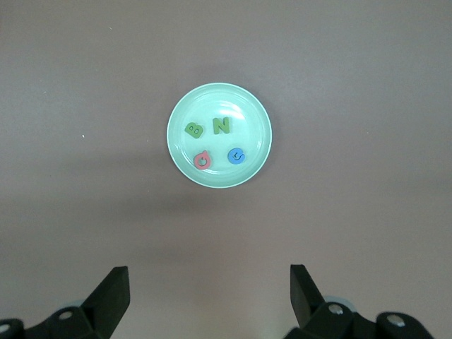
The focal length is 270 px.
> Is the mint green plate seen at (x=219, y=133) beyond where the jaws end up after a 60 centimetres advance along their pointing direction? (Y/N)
N.
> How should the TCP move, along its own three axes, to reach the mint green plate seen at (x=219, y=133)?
Left: 0.2 centimetres / up: 8.8 centimetres / forward: 38.4 centimetres.
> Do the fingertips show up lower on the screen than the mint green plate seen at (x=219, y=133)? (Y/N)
Y.
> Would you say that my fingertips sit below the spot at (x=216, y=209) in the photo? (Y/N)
Y.
